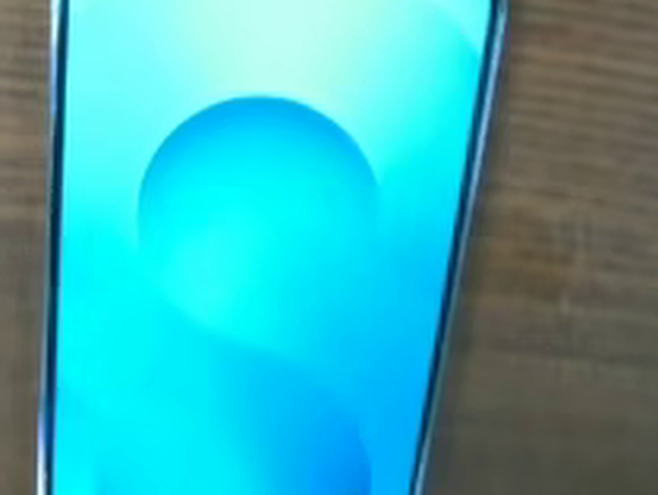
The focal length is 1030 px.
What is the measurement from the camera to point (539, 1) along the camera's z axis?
0.176 meters

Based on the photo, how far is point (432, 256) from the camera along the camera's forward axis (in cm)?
17.6

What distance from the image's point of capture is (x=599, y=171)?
7.25 inches

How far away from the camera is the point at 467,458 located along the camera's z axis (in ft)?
0.644

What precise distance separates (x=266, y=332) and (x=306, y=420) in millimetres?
18

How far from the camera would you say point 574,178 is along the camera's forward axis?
0.604 ft

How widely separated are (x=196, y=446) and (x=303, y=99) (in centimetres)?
6.4

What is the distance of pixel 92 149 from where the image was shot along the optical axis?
167 millimetres

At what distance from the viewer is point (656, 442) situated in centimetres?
19.9

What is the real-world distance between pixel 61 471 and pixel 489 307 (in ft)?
0.275

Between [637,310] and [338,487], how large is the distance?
0.065 meters

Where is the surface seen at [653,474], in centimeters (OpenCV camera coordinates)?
(6.5, 4.5, 20.1)

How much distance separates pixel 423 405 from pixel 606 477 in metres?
0.045

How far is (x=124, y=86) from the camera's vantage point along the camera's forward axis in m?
0.165

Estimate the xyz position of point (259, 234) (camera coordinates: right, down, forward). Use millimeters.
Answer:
(-12, -2, 173)

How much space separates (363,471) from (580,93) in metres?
0.077

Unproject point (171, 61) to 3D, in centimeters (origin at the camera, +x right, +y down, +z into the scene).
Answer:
(-2.5, -2.9, 16.5)

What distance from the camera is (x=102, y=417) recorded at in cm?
17.9
